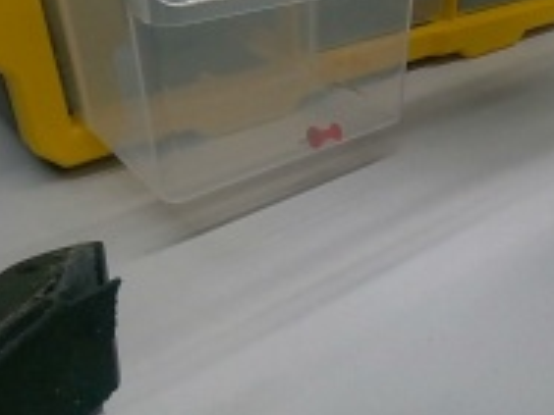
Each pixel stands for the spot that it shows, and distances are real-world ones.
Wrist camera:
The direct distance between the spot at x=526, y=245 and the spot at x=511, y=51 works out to 217 mm.
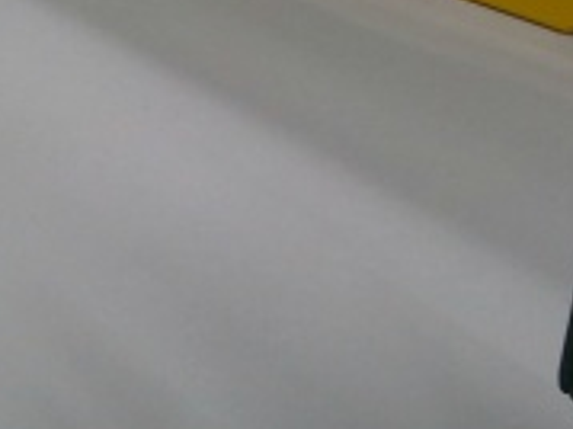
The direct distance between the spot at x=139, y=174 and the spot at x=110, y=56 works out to 67 mm.
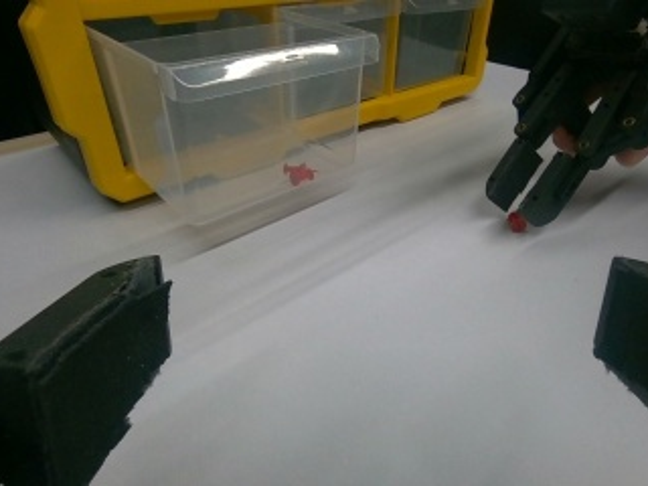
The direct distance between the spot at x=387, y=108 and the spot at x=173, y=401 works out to 308 mm.
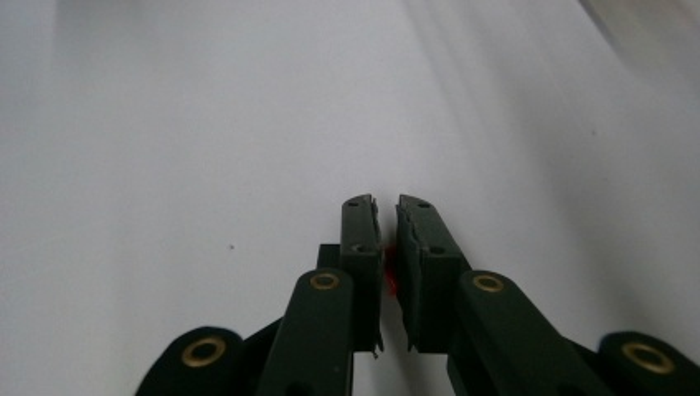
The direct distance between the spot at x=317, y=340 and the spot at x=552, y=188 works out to 94 mm.
